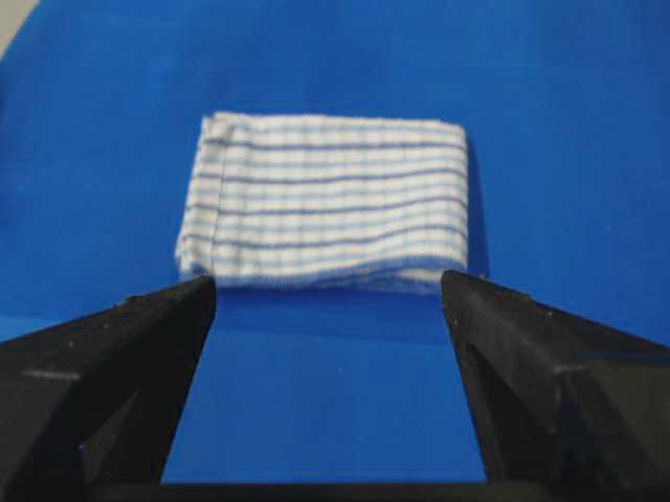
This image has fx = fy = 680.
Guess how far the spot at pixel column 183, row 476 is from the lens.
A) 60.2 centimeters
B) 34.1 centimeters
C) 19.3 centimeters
B)
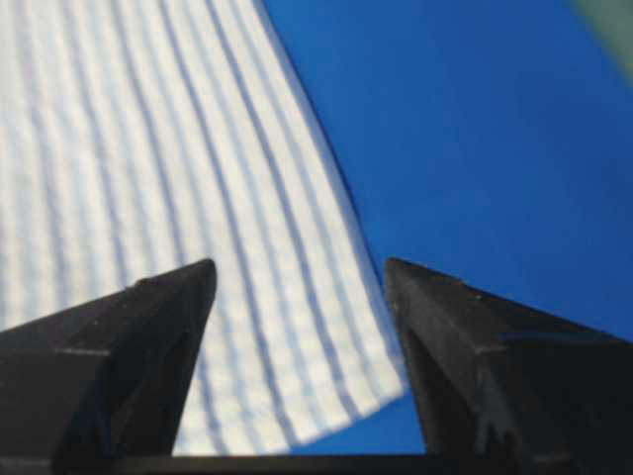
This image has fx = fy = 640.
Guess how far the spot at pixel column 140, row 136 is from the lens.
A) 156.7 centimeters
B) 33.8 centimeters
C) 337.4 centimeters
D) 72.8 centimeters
B)
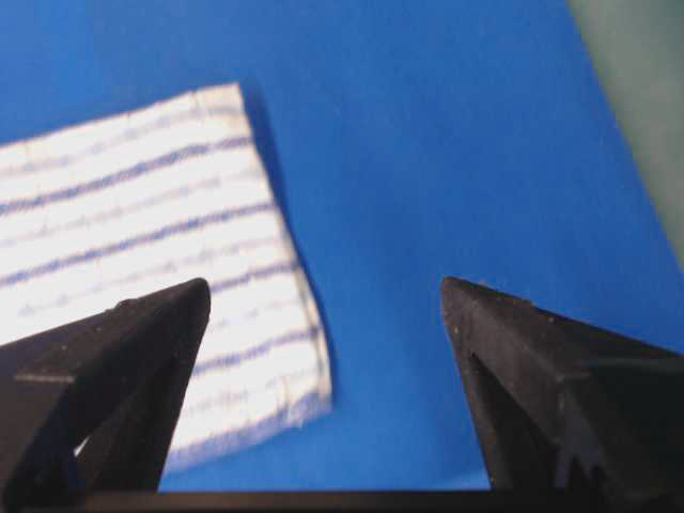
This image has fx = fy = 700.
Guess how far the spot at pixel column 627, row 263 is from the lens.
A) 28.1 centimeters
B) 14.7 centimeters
A)
